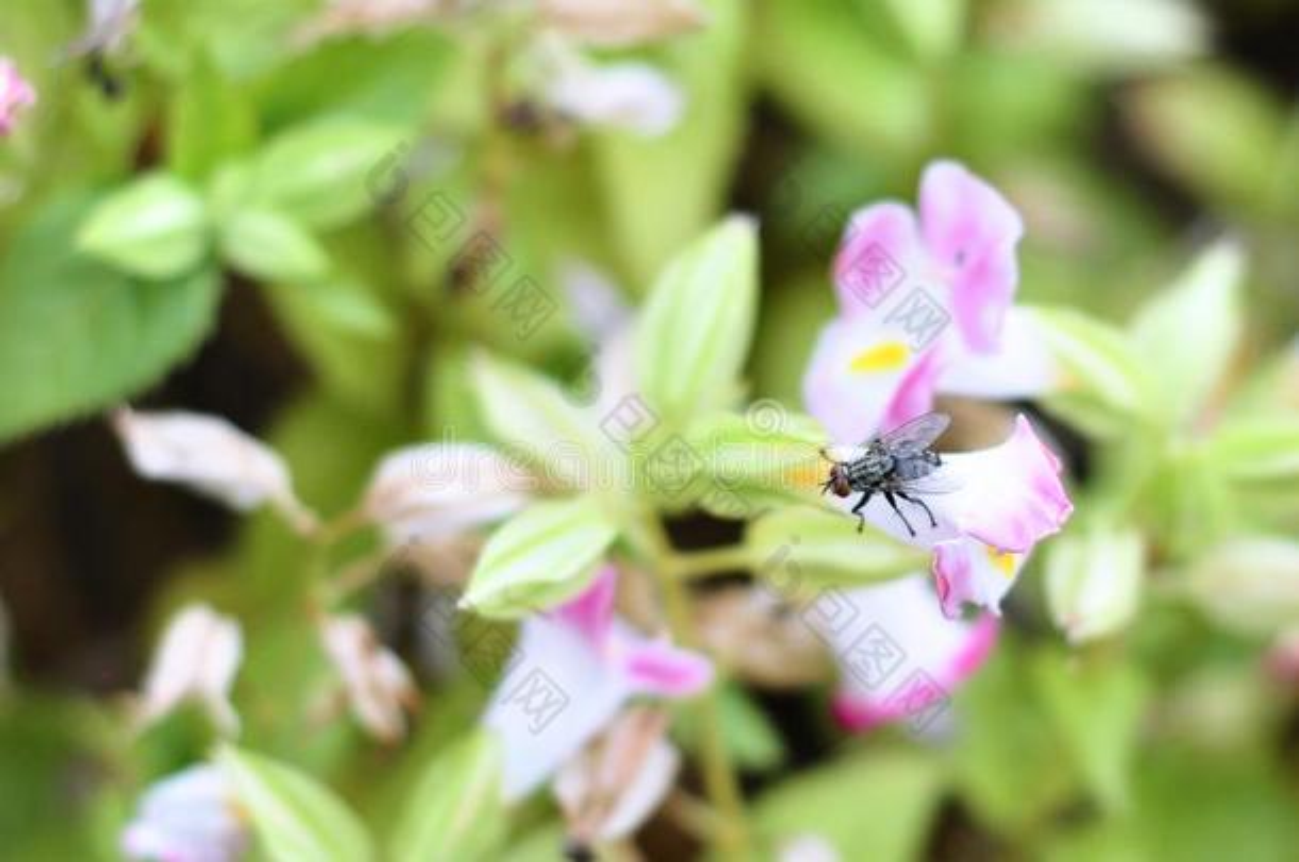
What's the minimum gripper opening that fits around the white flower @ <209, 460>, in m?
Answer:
0.006 m.
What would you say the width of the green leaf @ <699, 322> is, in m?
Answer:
0.008 m.
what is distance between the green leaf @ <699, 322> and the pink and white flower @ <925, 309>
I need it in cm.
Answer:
1.8 cm.
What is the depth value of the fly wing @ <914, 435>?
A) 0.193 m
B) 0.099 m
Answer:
A)
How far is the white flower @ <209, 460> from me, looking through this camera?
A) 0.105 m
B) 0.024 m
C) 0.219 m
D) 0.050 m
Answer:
C)
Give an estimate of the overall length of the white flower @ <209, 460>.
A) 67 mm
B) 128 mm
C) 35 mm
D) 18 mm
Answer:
D)
